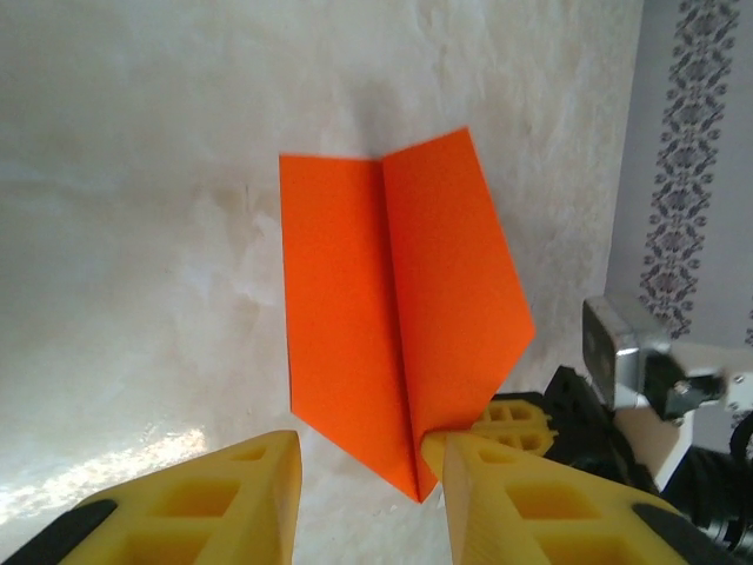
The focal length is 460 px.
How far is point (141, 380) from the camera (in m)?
0.13
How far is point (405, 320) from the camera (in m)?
0.21
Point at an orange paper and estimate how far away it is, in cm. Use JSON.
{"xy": [408, 318], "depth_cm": 21.1}
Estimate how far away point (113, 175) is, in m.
0.12
